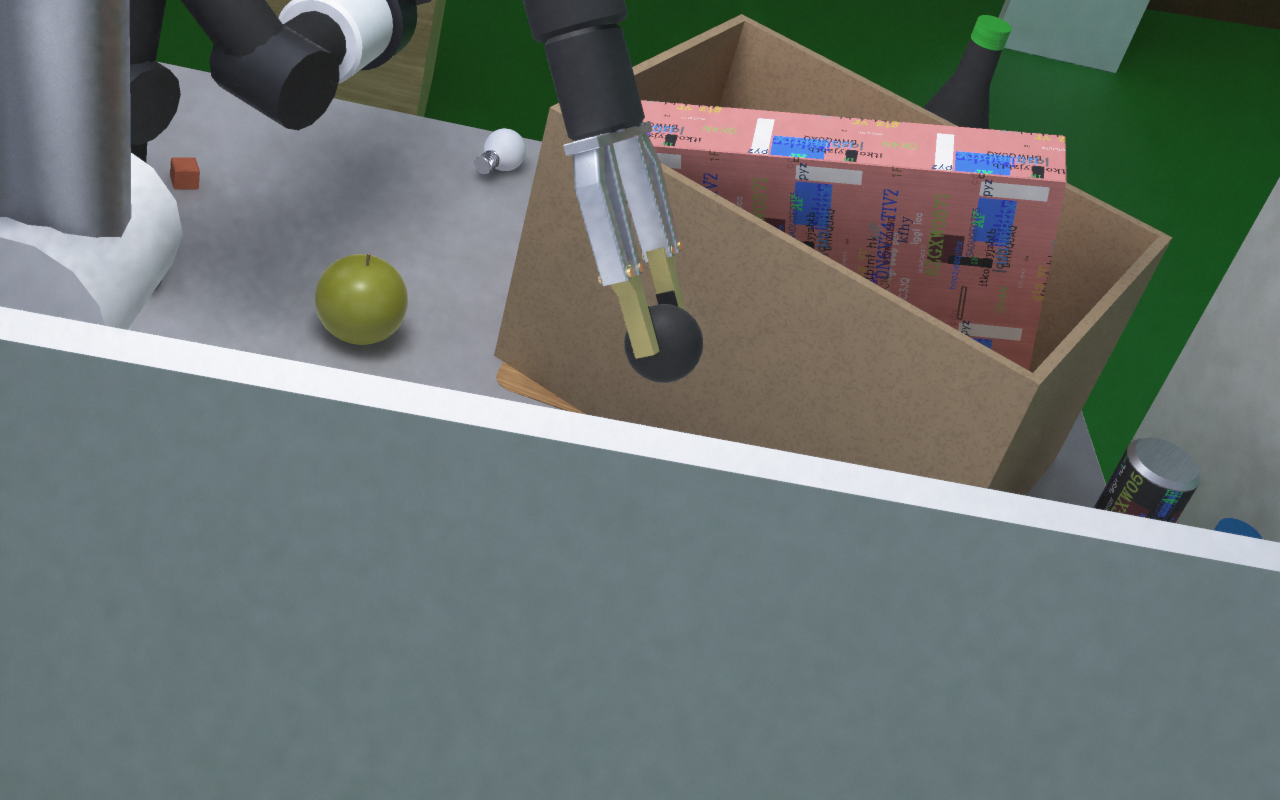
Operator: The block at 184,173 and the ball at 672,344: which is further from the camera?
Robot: In this photo, of the block at 184,173 and the ball at 672,344, the more distant one is the block.
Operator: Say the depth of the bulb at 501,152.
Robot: The bulb at 501,152 has a depth from the camera of 141.8 centimetres.
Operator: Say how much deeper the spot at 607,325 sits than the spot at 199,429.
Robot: The front-to-back separation from the spot at 199,429 back to the spot at 607,325 is 49.3 centimetres.
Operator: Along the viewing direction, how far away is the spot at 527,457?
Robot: In camera coordinates, the spot at 527,457 has a depth of 67.4 centimetres.
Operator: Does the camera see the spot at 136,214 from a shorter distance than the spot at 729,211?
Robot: yes
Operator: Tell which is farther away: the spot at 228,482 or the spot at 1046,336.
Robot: From the camera's viewpoint, the farther of the spot at 228,482 and the spot at 1046,336 is the spot at 1046,336.
